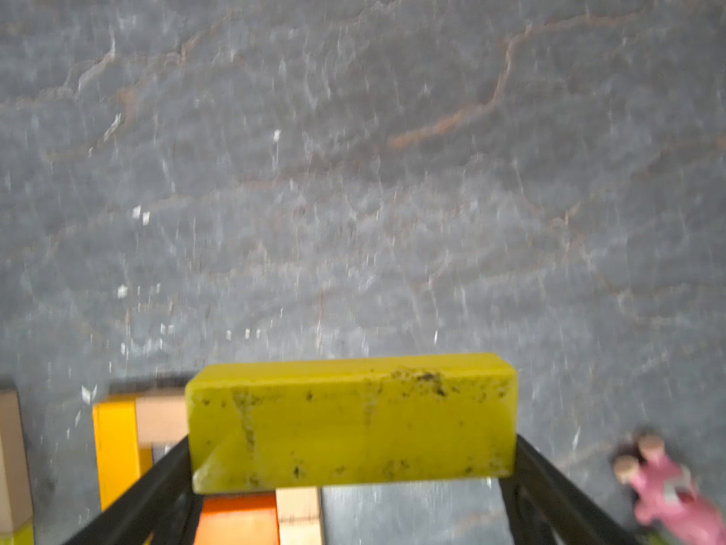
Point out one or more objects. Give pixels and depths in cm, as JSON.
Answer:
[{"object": "yellow block", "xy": [352, 420], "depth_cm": 6.9}]

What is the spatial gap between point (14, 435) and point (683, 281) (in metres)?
0.49

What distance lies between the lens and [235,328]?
219 mm

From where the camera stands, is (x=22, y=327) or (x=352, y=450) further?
(x=22, y=327)

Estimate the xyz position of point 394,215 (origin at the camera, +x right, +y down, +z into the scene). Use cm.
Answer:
(2.2, -3.9, 22.1)

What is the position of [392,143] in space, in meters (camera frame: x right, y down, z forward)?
(0.021, -0.086, 0.218)

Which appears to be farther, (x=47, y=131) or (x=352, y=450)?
(x=47, y=131)

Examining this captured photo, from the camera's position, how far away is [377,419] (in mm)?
69

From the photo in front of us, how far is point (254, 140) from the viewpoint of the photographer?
214 mm

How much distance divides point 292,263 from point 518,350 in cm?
17.8

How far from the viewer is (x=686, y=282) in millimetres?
232

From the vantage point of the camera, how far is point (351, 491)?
228mm

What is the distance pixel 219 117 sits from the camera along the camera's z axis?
212mm

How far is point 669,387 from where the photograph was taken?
0.23 metres

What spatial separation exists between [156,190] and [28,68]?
0.12 meters

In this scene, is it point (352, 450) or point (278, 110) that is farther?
point (278, 110)

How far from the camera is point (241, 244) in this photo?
0.711ft

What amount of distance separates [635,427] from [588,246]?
134mm
